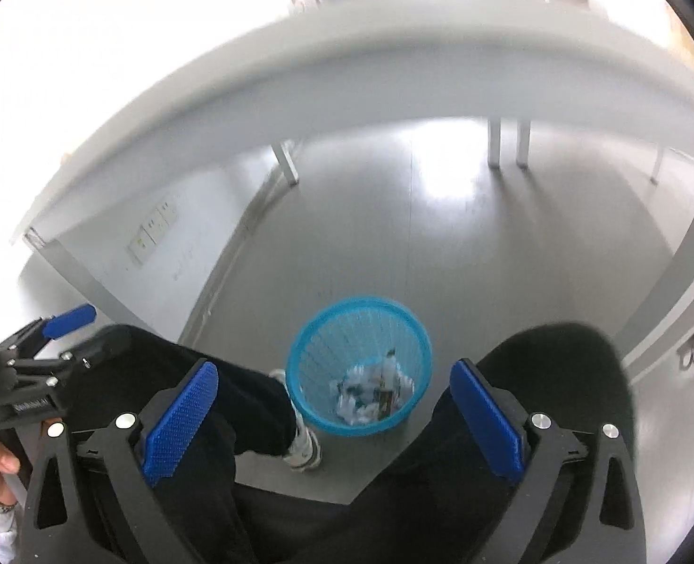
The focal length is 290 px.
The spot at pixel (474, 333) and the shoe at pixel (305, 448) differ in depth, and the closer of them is the shoe at pixel (305, 448).
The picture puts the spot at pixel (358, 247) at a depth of 102 cm.
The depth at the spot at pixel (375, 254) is 98 cm.
